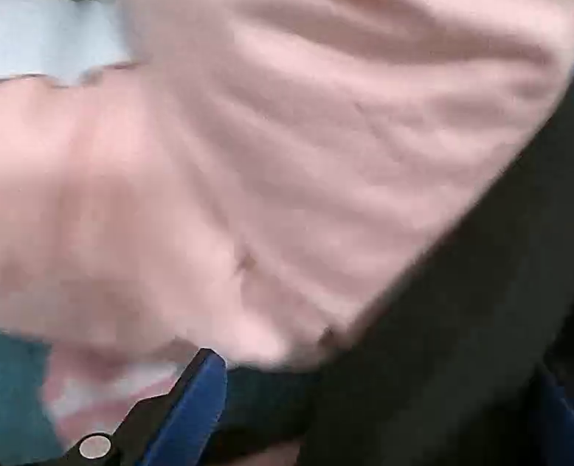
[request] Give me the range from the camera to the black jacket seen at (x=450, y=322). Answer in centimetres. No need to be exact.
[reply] 9 centimetres
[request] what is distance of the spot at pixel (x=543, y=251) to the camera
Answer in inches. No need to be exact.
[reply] 4 inches
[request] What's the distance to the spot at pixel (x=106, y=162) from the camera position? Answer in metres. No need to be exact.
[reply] 0.10 metres
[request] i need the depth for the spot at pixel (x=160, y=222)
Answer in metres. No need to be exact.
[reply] 0.10 metres
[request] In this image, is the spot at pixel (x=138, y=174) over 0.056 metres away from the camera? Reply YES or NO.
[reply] YES
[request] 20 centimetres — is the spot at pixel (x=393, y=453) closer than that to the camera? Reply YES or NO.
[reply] YES
